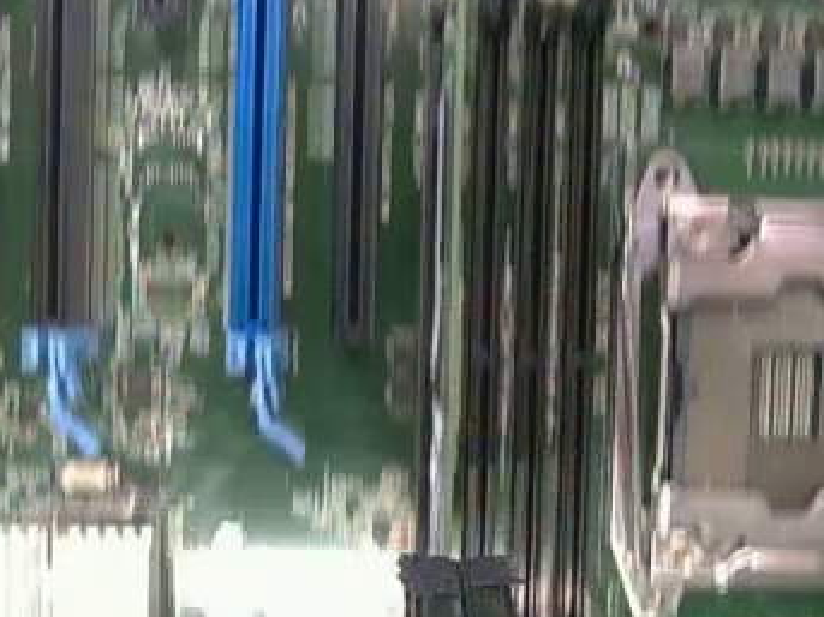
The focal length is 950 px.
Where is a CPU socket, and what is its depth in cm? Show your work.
Pixel: (796, 418)
Edge pixels: (795, 200), (795, 586)
Size in pixels = 586 - 200 = 386 px
Real size: about 8.5 cm
Distance from the camera = focal length * real size / size in pixels = 950 * 8.5 / 386 = 20.9 cm
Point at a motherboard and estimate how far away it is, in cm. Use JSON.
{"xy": [589, 142], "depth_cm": 20.4}
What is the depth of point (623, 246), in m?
0.205
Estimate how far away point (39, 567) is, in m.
0.195
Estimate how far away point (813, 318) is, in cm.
20.6
